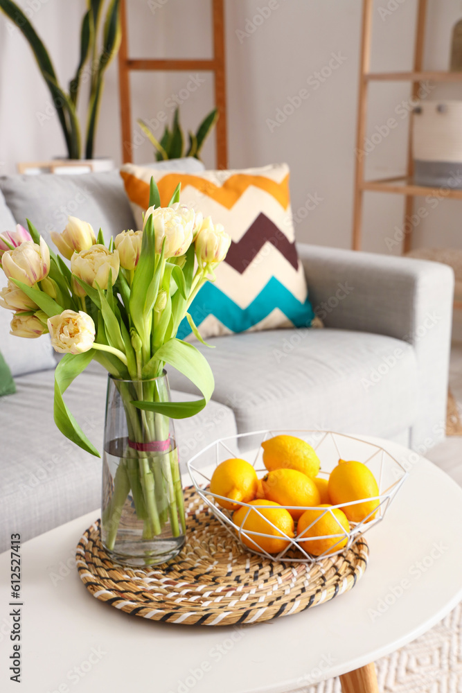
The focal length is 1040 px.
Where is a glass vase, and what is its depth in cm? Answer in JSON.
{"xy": [140, 476], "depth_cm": 127.8}
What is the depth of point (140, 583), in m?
1.277
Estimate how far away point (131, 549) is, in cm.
130.3
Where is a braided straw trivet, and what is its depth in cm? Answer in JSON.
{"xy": [215, 578], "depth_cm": 129.7}
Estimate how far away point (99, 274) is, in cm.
119.0
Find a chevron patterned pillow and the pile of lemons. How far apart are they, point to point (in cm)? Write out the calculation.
Chevron patterned pillow: pixel (251, 252), depth ≈ 227.3 cm
Pile of lemons: pixel (294, 497), depth ≈ 133.2 cm
Difference in the image plane ≈ 39.9 cm
Depth difference = 227.3 − 133.2 = 94.1 cm
Straight-line distance = √(difference in the image plane² + depth difference²) = √(39.9² + 94.1²) = 102.2 cm
